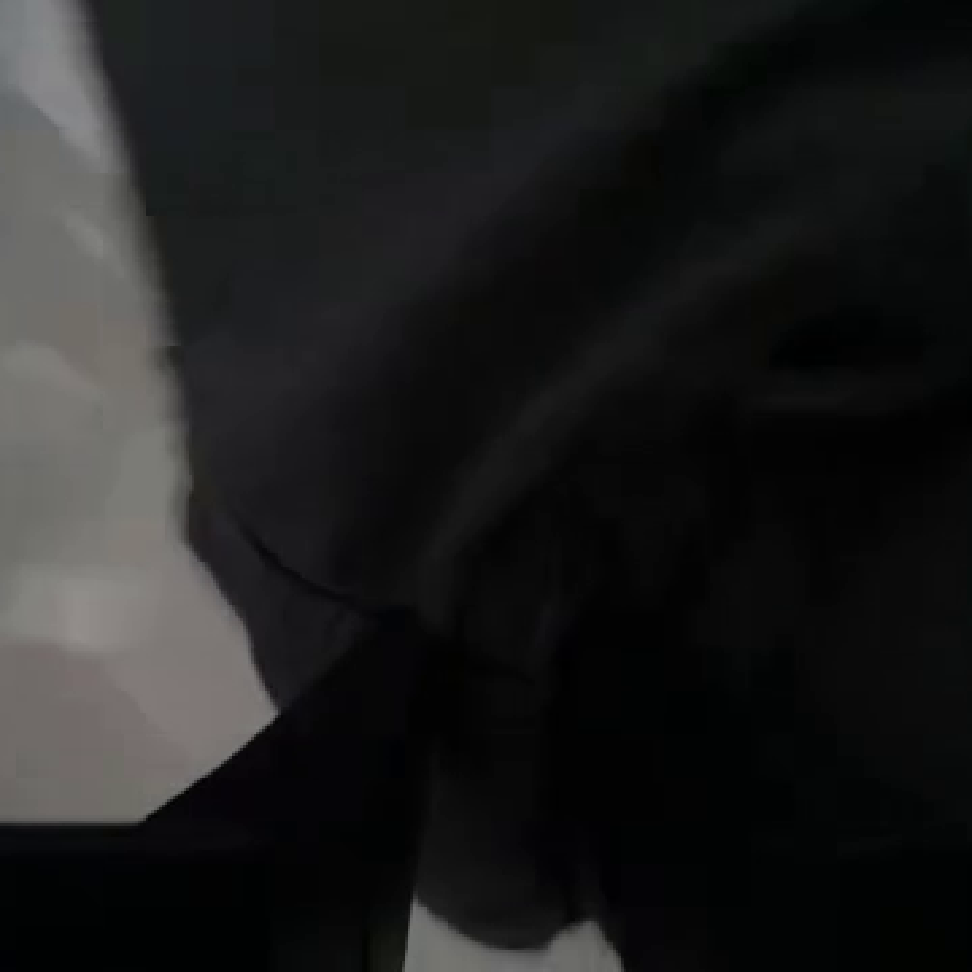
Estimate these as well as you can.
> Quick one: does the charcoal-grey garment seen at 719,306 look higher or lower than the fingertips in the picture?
higher
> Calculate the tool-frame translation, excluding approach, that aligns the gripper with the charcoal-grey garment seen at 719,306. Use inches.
right: 1.2 inches, up: 1.5 inches
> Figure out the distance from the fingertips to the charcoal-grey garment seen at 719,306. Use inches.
2.1 inches
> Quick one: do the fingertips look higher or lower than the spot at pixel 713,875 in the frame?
higher
